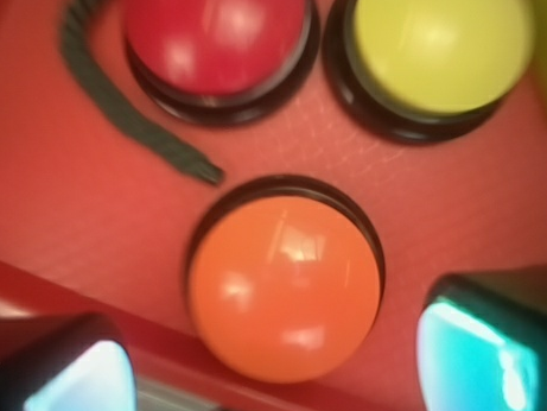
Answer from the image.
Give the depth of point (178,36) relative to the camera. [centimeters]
14.2 cm.

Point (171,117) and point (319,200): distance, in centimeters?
7.7 cm.

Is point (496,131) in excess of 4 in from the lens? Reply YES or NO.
YES.

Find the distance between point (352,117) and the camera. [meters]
0.174 m.

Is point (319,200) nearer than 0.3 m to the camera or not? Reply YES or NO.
YES.

